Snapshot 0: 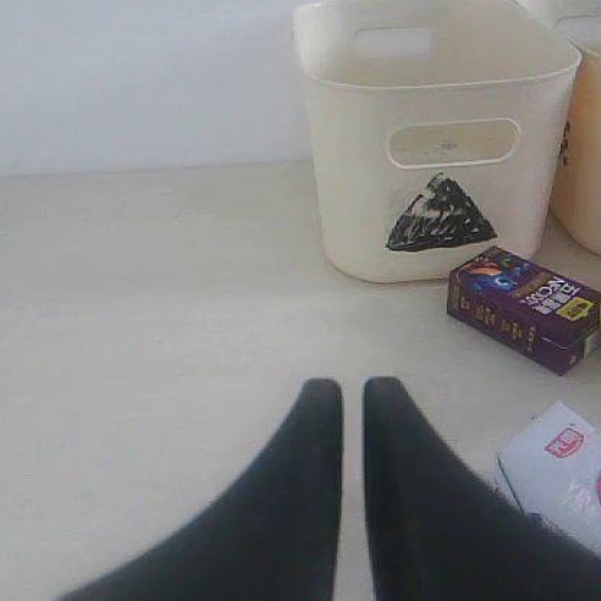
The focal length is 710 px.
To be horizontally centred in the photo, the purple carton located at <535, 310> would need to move left.
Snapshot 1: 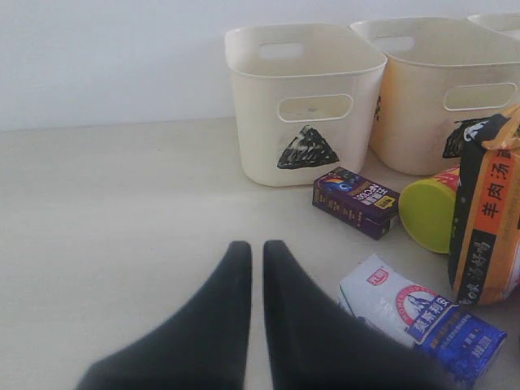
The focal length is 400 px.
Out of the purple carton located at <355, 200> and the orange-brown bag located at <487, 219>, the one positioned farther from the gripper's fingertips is the purple carton.
